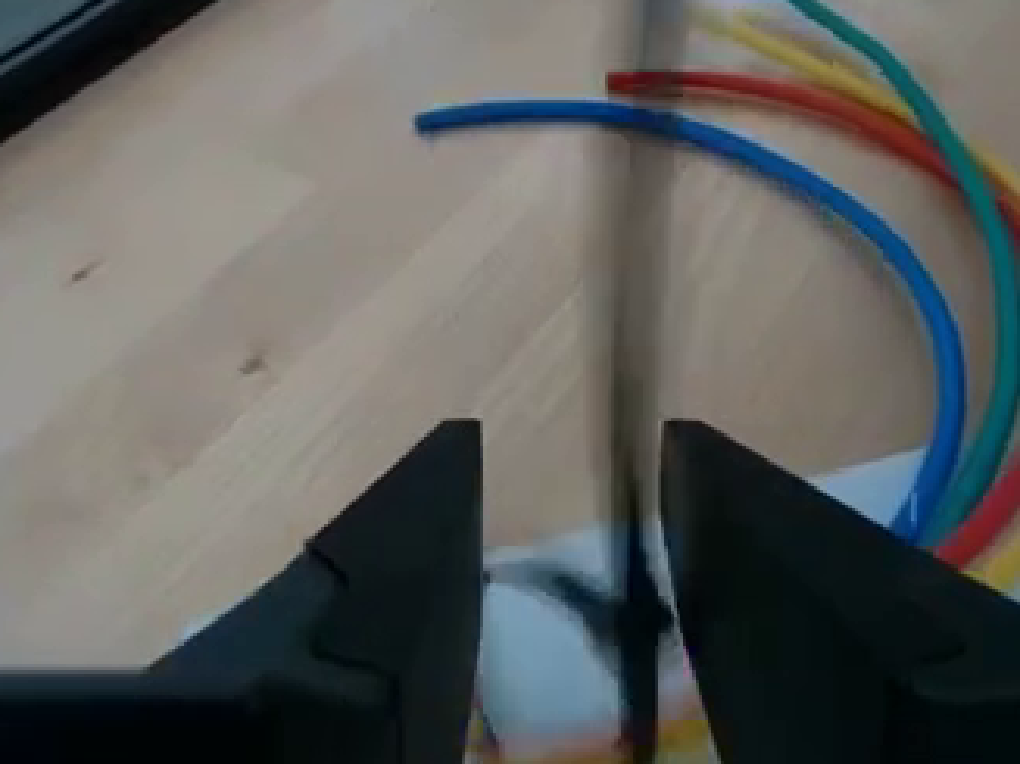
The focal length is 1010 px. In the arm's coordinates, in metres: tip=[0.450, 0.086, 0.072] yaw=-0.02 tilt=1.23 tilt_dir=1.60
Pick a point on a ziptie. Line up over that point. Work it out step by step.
Ziptie: at (641, 129)
Spot straight below the gripper: (626, 759)
Offset right in the picture ≈ 0.022 m
Offset up in the picture ≈ 0.161 m
Picture right, in the arm's axes = (cos(yaw), sin(yaw)) = (cos(-0.02), sin(-0.02)) = (1.000, -0.020)
Picture up, in the arm's axes = (-sin(yaw), cos(yaw)) = (0.020, 1.000)
Move = offset right × picture right + offset up × picture up = 0.022 × (1.000, -0.020) + 0.161 × (0.020, 1.000) = (0.025, 0.161) m
New position = tip + move = (0.450, 0.086) + (0.025, 0.161) = (0.475, 0.247) m
Length of the move = √(0.025² + 0.161²) = 0.163 m
Lined up to begin with (within 0.02 m)? 0.163 ≥ 0.02, so no
